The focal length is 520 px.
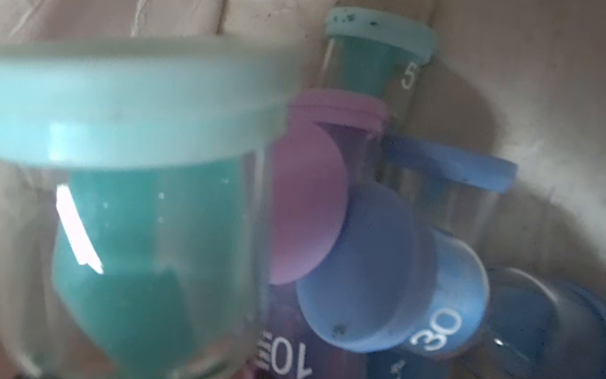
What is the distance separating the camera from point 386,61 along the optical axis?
0.22 m

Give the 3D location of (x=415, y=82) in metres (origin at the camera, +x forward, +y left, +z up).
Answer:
(0.233, -0.042, 0.041)

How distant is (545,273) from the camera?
0.23 m

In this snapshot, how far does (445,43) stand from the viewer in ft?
0.77

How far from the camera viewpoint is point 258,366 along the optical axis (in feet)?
0.58

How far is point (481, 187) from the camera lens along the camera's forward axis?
206 millimetres

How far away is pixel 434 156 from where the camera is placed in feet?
0.67

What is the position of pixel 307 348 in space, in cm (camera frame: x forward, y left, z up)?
(17.5, 0.1, -4.4)

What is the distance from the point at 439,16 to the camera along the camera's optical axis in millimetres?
236

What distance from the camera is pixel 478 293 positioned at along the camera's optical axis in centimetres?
16.7
